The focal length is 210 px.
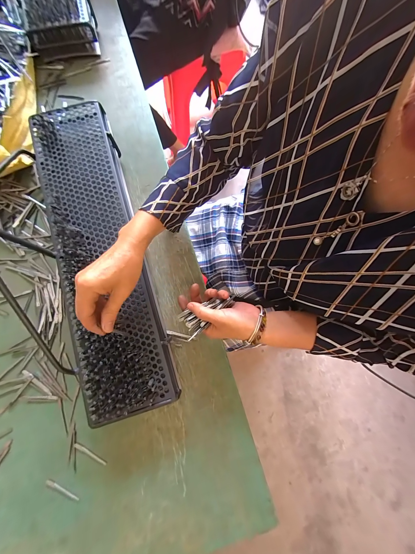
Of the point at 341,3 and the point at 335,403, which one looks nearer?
the point at 341,3

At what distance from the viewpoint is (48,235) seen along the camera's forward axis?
1.478ft

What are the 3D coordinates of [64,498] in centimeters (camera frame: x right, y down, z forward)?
(-25.1, 38.8, 36.2)

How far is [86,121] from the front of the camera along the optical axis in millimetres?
430

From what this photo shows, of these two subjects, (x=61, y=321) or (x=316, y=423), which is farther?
(x=316, y=423)

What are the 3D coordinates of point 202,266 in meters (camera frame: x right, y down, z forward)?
(-0.013, -0.025, 0.521)

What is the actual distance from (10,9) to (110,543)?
1.217 metres

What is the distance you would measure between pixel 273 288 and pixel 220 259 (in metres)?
0.140

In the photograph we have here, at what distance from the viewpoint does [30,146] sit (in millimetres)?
482

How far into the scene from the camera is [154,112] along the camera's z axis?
3.099ft

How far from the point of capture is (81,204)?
1.284ft

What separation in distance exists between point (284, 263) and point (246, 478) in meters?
0.390

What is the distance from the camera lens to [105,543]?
34.7 centimetres

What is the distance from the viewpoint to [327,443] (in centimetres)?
96.5

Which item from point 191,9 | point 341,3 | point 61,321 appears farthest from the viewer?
point 191,9

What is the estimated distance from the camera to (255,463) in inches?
14.43

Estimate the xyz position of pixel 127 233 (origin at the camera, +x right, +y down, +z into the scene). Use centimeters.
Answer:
(-10.8, -5.8, 28.0)

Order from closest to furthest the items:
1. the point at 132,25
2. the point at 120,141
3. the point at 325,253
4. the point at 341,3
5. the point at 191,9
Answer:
1. the point at 341,3
2. the point at 325,253
3. the point at 120,141
4. the point at 191,9
5. the point at 132,25

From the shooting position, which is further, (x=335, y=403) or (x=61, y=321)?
(x=335, y=403)

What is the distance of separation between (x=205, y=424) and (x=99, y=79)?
0.860 metres

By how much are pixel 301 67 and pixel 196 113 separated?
4.072 ft

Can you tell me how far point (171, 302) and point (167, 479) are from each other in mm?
315

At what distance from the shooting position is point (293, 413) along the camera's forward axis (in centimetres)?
97.0
